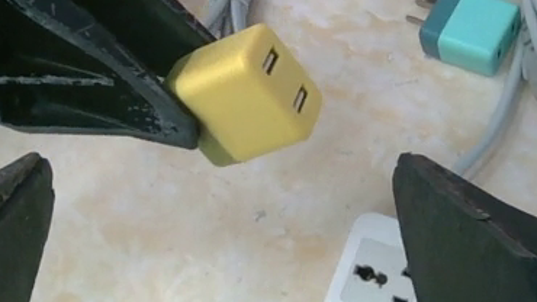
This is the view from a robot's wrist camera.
Q1. Seen by the camera, which item is not farther left, the yellow plug seen at (241, 83) or the teal plug seen at (468, 31)?
A1. the teal plug

Q2. Subtracting the camera distance of the teal plug seen at (468, 31) from that of the yellow plug seen at (241, 83), is the result negative or positive?
A2. negative

Q3. Cropping away the lower part of the picture bit by bit, which of the teal plug seen at (468, 31) or the yellow plug seen at (241, 83) is the last to remain?
A3. the teal plug

Q4. If this photo were flipped horizontally, left to right, would the yellow plug seen at (241, 83) be on the right or left side of the teal plug seen at (468, 31)?
A4. right

Q5. After applying np.flipud to the image, which would appear lower, the teal plug seen at (468, 31) or the yellow plug seen at (241, 83)?
A5. the teal plug

